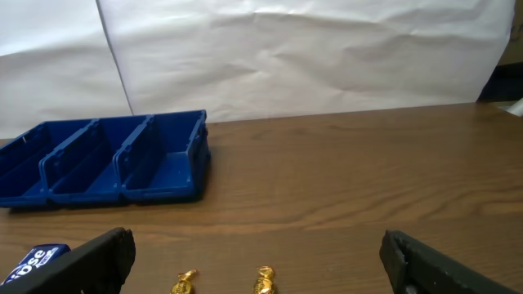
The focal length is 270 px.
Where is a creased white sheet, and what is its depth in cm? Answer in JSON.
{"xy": [248, 60], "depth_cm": 54.0}
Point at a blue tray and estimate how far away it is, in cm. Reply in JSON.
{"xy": [133, 162], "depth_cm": 38.2}
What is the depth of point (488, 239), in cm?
29.4
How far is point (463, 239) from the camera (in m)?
0.296
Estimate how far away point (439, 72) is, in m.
0.583
